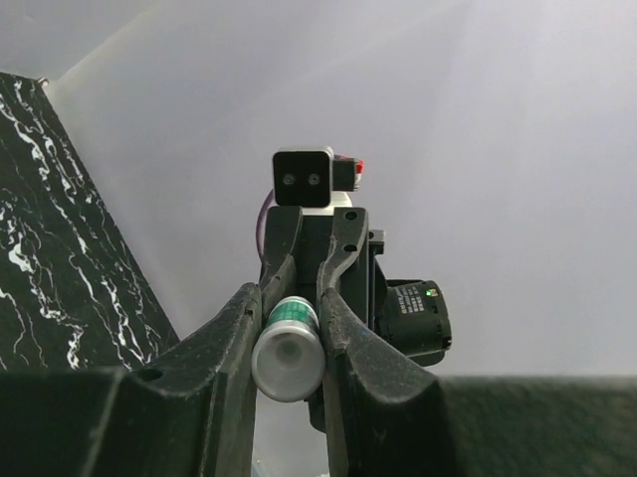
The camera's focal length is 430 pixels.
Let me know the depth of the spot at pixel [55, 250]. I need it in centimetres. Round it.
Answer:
60 cm
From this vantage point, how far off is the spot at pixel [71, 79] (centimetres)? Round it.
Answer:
77 cm
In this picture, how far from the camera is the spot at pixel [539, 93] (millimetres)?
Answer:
670 mm
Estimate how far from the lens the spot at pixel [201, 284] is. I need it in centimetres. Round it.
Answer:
82 cm
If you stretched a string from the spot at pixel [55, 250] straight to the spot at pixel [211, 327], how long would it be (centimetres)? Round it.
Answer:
61 cm
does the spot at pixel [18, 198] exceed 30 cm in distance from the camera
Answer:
Yes
